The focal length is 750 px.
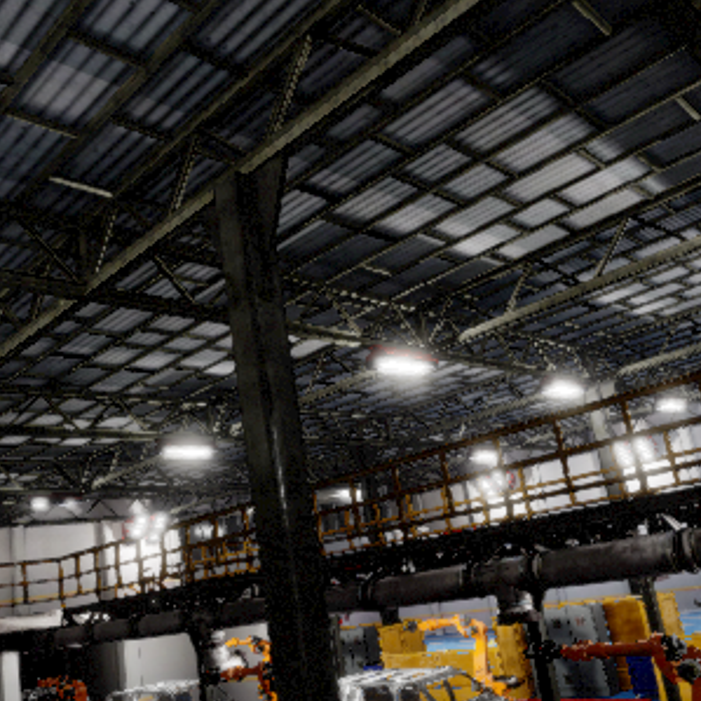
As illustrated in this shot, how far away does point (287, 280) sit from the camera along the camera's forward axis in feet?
43.9

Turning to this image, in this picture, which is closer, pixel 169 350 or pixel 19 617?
pixel 169 350

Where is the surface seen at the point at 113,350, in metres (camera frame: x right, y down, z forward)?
(-5.02, 0.05, 15.92)

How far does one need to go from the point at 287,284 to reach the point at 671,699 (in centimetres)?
990

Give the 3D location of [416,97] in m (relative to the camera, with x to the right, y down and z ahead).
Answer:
(0.78, -2.98, 9.11)

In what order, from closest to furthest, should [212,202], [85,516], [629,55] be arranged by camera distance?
1. [212,202]
2. [629,55]
3. [85,516]

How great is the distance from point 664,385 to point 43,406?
1525 cm

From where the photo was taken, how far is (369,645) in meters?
23.6

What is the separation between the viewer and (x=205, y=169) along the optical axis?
9.97m

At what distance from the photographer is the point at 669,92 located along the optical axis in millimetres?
9929

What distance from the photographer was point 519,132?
10299mm

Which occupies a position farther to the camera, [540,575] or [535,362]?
[535,362]

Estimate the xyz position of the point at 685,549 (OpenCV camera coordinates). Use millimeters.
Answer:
(3824, 2298, 8439)

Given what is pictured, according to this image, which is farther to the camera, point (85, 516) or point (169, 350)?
point (85, 516)

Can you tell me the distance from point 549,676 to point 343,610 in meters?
3.51

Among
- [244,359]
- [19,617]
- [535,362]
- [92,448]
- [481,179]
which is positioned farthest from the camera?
[92,448]

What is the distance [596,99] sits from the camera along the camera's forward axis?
9.85 m

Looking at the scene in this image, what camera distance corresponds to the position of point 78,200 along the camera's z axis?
33.4 ft

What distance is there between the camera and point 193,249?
12.0 metres

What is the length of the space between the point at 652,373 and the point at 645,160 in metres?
16.9

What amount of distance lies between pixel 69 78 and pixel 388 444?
63.7 ft

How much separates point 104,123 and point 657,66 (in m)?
6.65

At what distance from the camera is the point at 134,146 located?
30.3 ft
